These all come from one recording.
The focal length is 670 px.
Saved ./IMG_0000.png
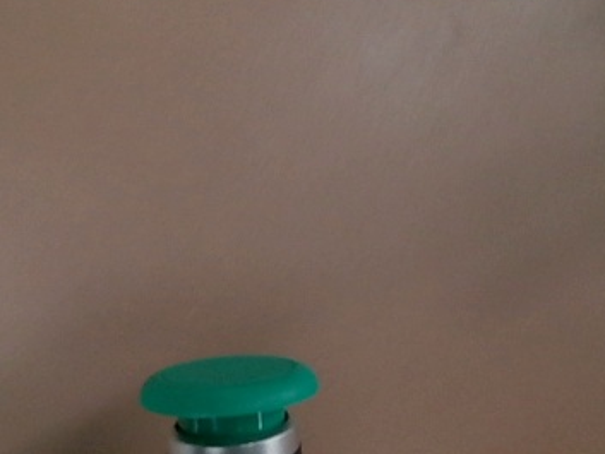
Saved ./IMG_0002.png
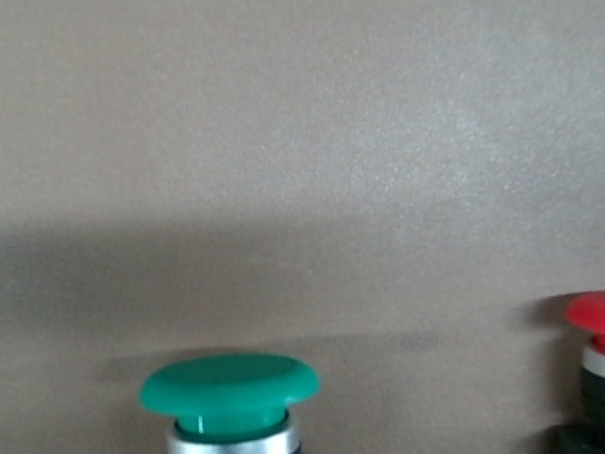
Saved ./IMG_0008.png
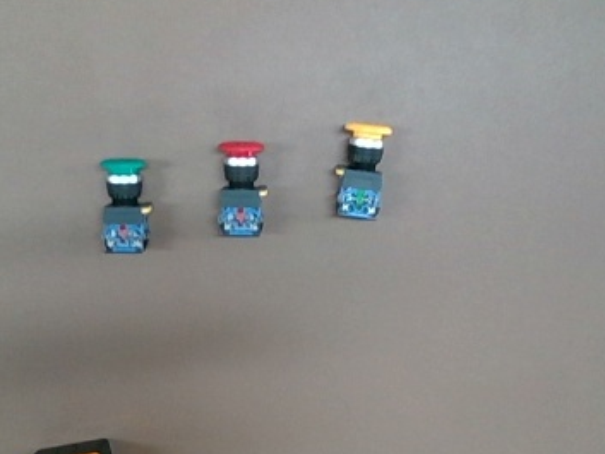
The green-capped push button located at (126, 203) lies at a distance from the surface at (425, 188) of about 25.6 centimetres.
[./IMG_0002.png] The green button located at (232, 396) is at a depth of 13.4 centimetres.
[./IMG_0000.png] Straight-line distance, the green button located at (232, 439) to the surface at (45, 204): 25.8 centimetres.
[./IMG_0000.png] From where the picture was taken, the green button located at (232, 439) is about 13.2 centimetres away.
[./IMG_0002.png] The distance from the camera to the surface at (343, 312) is 17.6 centimetres.
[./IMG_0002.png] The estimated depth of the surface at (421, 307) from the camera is 17.6 centimetres.
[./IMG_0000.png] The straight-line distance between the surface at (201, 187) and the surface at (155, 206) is 2.7 centimetres.
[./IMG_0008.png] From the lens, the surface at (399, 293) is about 59.2 centimetres away.
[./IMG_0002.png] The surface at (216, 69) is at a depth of 17.3 centimetres.
